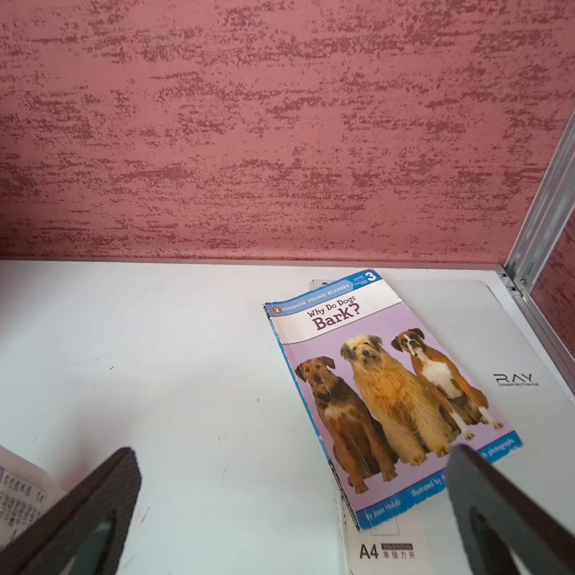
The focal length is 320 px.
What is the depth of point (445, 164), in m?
0.428
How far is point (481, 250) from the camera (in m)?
0.501
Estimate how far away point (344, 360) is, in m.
0.332
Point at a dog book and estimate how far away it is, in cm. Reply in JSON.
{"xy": [394, 404], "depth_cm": 29.4}
